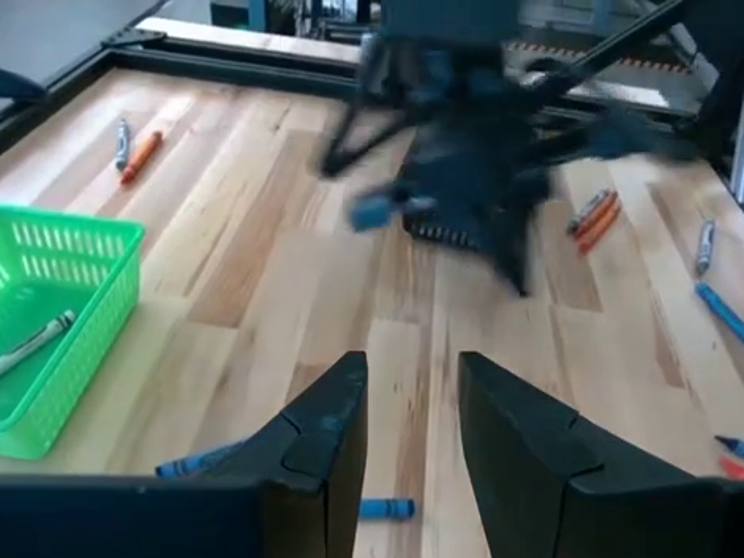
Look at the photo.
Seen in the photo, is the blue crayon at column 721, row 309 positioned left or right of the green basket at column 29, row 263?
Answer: Right
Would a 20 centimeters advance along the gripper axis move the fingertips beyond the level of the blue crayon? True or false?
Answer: False
